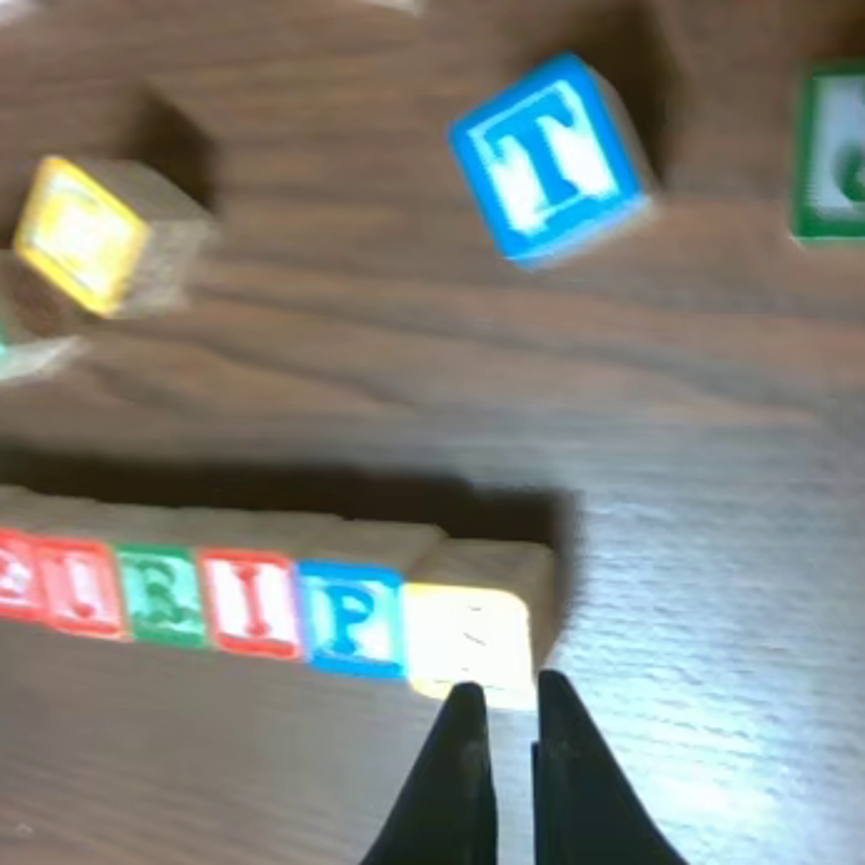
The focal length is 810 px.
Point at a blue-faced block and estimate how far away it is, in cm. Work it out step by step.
Position in the image: (547, 140)
Opposite edges: (512, 87), (594, 241)
Size in pixels = sqrt((594 - 512)**2 + (241 - 87)**2) = 174 px
Actual size ~ 3.4 cm
Depth = focal length * actual size / size in pixels = 810 * 3.4 / 174 = 15.8 cm
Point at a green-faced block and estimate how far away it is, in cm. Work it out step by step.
Position in the image: (158, 564)
Opposite edges: (154, 546), (172, 644)
Size in pixels = sqrt((172 - 154)**2 + (644 - 546)**2) = 100 px
Actual size ~ 2.9 cm
Depth = focal length * actual size / size in pixels = 810 * 2.9 / 100 = 23.5 cm
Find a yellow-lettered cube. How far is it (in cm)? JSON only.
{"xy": [479, 589], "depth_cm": 18.9}
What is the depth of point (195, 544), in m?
0.221
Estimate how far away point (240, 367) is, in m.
0.232
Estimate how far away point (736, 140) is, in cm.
17.4
